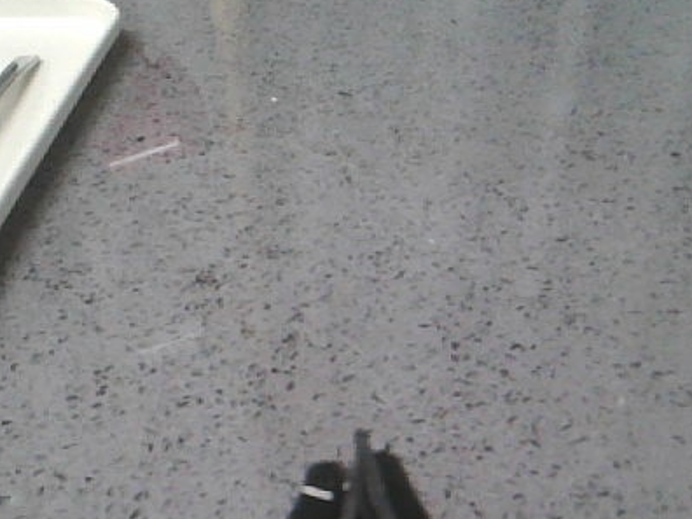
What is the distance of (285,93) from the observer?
1.129 feet

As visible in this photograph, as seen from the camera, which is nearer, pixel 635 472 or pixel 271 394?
pixel 635 472

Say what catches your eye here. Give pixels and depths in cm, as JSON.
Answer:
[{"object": "tray", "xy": [18, 100], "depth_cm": 33.5}]

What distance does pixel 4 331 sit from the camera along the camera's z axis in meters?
0.22

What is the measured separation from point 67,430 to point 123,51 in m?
0.23

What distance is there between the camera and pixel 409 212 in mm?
268

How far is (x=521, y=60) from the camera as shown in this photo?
374 mm

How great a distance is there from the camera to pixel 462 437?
0.617 feet

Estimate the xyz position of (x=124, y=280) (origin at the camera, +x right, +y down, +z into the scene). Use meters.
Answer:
(-0.061, 0.006, 0.238)

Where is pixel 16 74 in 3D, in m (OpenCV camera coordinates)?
(-0.131, -0.074, 0.348)

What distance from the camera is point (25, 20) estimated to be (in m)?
0.40

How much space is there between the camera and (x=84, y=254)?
249 millimetres

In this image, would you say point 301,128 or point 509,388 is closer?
point 509,388

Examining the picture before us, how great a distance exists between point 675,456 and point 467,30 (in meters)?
0.27

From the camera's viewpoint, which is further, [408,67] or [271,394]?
[408,67]

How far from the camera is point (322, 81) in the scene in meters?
0.36

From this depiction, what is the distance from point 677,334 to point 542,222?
59mm

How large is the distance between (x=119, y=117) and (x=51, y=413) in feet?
0.52
